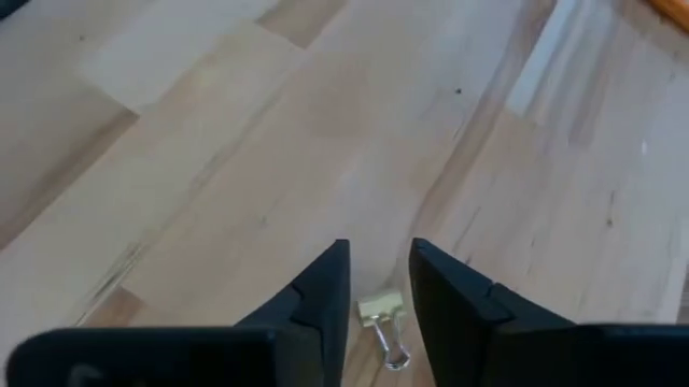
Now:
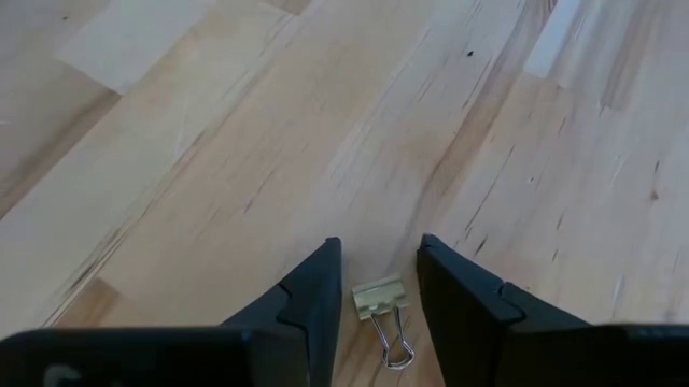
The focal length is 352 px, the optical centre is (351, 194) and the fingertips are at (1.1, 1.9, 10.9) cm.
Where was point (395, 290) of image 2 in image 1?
[394, 301]
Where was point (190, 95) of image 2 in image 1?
[205, 121]
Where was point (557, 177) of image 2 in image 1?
[530, 204]
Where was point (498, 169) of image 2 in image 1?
[483, 195]
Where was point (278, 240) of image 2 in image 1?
[289, 253]
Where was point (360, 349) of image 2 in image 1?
[362, 354]
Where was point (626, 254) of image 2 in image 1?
[584, 273]
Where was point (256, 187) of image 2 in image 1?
[270, 204]
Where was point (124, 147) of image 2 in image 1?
[143, 166]
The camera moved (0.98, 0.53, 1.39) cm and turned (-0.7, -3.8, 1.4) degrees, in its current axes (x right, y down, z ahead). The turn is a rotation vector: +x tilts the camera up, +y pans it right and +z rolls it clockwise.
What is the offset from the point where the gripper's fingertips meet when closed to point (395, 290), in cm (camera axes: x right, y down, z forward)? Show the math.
Same point in image 1: (394, 301)
Lens distortion: small
Without the rotation = (394, 301) rotated by (0.7, 3.8, -1.4) degrees = (420, 296)
Disparity in x = 420 - 395 = 25 px
Pixels from centre = 420 - 351 = 69 px
Depth = (focal length * move right - pixels from centre * move ahead) / disparity = (352 * 0.98 - 69 * 1.39) / 25 = (344.96 - 95.91) / 25 = 249.05 / 25 = 10.0 cm
Right of the camera = (x - centre x) * depth / focal length = (395 - 351) * 10.0 / 352 = 1.2 cm
Down from the camera = (y - centre y) * depth / focal length = (290 - 194) * 10.0 / 352 = 2.7 cm
Offset = (right, down, depth) - fingertips = (1.2, 2.7, 10.0) - (1.1, 1.9, 10.9) = (0.1, 0.8, -0.9) cm
Is that point where the fingertips would close? yes
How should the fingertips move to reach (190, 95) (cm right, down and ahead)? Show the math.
Same point in image 1: (205, 121)
Lens distortion: small
Without the rotation = (205, 121) rotated by (0.7, 3.8, -1.4) degrees = (230, 122)
Disparity in x = 230 - 190 = 40 px
Pixels from centre = 230 - 351 = -121 px
Depth = (focal length * move right - pixels from centre * move ahead) / disparity = (352 * 0.98 - (-121) * 1.39) / 40 = (344.96 - (-168.19)) / 40 = 513.15 / 40 = 12.8 cm
Right of the camera = (x - centre x) * depth / focal length = (190 - 351) * 12.8 / 352 = -5.9 cm
Down from the camera = (y - centre y) * depth / focal length = (95 - 194) * 12.8 / 352 = -3.6 cm
Offset = (right, down, depth) - fingertips = (-5.9, -3.6, 12.8) - (1.1, 1.9, 10.9) = (-7.0, -5.5, 1.9) cm
Is that point where the fingertips would close? no
